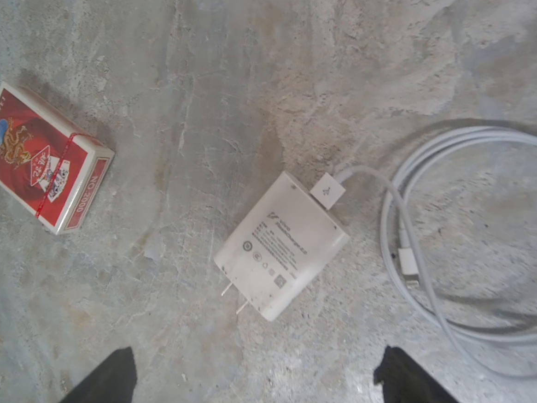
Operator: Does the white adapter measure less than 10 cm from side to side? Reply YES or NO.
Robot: YES.
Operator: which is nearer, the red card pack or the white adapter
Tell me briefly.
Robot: Should be the white adapter.
